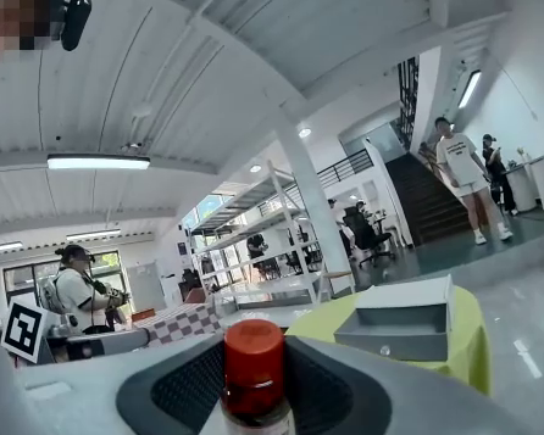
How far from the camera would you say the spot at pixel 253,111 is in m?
2.36 m

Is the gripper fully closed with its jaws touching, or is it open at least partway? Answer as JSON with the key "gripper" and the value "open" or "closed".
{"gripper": "open"}

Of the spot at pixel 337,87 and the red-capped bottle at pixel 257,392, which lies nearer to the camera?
the red-capped bottle at pixel 257,392

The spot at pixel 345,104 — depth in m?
6.46 m

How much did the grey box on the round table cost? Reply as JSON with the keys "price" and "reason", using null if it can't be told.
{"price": null, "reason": "The photo doesn't show what the box cost."}

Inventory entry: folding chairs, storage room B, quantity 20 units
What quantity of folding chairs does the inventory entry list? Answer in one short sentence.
The entry lists 20 units of folding chairs.

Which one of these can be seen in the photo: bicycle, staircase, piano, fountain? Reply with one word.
Staircase

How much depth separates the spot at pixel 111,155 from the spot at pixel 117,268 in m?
2.43 m

